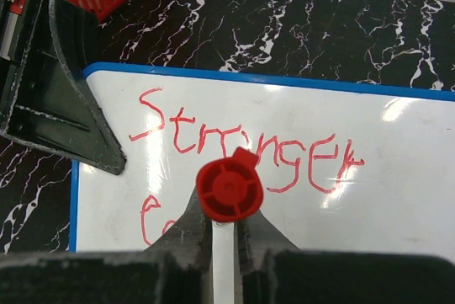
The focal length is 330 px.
closest between the red-capped marker and the whiteboard:
the red-capped marker
